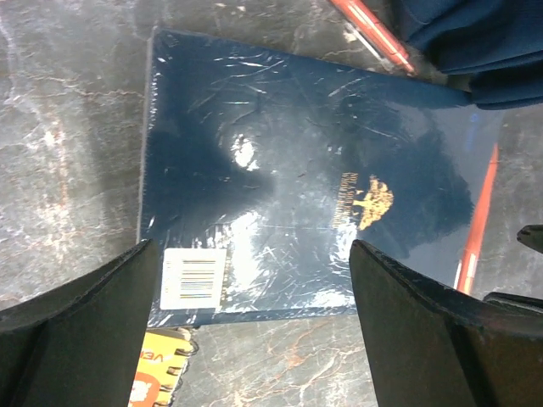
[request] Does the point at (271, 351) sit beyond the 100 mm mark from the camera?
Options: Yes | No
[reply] Yes
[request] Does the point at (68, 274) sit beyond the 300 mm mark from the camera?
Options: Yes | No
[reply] No
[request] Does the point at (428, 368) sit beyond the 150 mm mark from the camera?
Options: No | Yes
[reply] No
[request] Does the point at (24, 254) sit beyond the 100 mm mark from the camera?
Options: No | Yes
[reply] Yes
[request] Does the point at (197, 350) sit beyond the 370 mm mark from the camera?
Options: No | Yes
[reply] No
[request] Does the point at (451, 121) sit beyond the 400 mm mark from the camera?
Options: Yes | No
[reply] No
